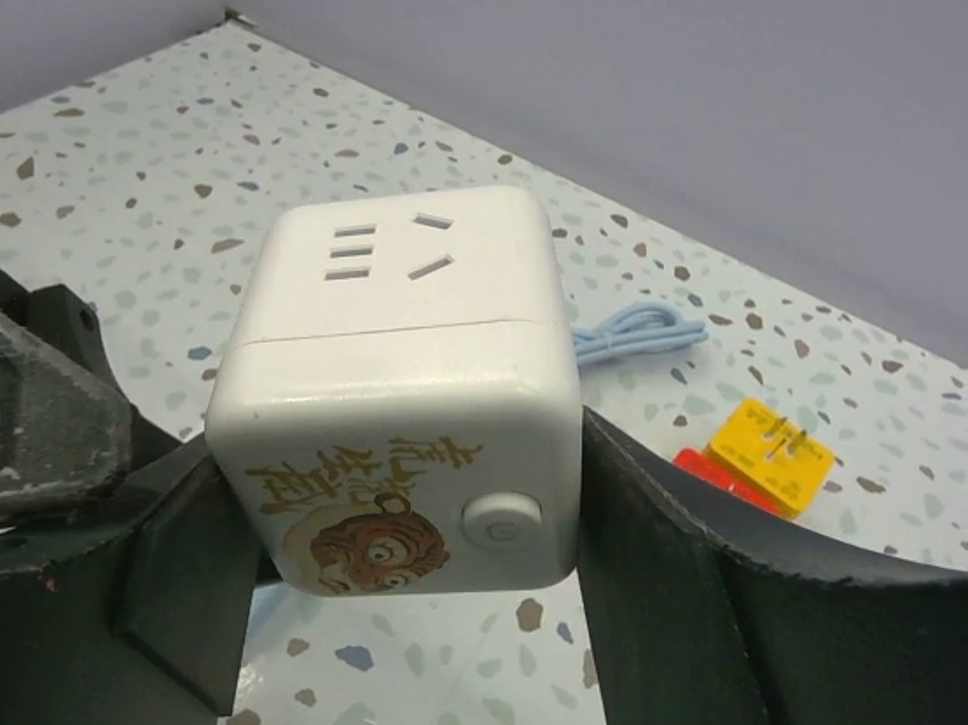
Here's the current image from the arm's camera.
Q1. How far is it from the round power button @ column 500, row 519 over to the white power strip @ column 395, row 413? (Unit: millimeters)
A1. 27

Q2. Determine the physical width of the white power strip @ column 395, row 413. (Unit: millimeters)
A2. 54

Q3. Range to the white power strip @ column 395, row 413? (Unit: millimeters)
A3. 98

